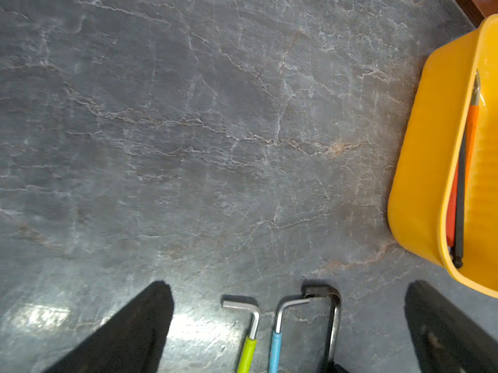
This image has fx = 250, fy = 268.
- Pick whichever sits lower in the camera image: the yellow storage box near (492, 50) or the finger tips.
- the finger tips
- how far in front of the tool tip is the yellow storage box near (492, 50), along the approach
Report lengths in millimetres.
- 231 millimetres
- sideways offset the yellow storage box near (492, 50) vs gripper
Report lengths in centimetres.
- right: 23 centimetres
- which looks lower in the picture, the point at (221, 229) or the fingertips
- the fingertips
